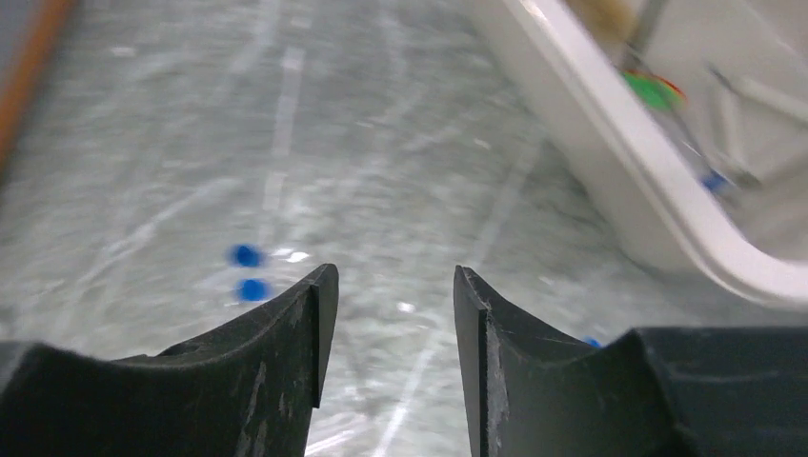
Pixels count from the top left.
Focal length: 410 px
1. Which side would I find the cream plastic tub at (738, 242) on relative to my fingers, left or right?
right
